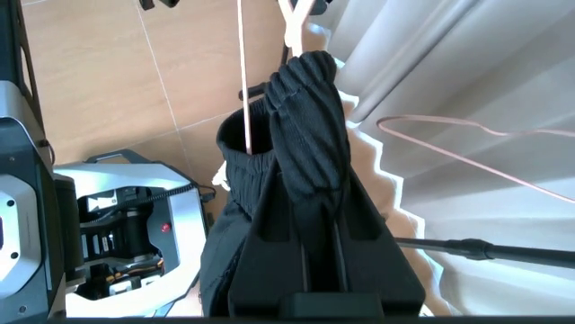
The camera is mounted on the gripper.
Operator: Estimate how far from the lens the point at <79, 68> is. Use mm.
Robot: 1258 millimetres
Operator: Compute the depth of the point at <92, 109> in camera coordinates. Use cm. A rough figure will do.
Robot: 123 centimetres
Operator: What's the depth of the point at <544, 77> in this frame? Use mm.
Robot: 535 millimetres
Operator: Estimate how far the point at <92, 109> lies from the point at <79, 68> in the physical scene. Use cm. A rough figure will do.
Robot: 20 centimetres
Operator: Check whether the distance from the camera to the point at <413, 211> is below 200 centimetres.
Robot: yes
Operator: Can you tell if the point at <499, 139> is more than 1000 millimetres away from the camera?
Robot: no
